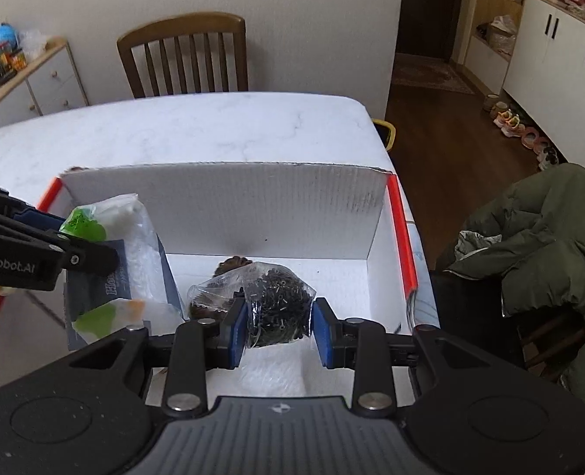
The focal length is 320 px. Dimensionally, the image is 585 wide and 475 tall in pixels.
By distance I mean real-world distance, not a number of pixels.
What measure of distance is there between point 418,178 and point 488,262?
1001 mm

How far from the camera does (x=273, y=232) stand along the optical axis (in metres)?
0.273

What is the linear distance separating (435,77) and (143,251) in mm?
2674

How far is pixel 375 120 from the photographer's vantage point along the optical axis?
1247 millimetres

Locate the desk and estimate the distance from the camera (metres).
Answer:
(196, 125), 0.443 metres

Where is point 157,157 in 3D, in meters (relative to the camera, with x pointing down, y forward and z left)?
(-0.106, 0.399, 0.180)

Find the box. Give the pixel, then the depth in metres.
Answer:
(240, 203), 0.249 metres

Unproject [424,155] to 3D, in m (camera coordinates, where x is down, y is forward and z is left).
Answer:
(-0.429, 1.582, -0.701)

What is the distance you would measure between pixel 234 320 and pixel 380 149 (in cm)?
35.5

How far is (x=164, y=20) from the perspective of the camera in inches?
32.18

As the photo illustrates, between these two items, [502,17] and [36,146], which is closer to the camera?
[36,146]

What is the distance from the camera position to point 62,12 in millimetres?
771

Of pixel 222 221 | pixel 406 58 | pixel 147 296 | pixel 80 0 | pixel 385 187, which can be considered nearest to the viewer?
pixel 147 296

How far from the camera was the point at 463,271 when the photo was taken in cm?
61.5

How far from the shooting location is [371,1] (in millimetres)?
882

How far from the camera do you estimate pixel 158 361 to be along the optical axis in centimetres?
8.4

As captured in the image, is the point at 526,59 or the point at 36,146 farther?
the point at 526,59

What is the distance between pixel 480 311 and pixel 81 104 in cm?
151.8

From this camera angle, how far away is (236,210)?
254 millimetres
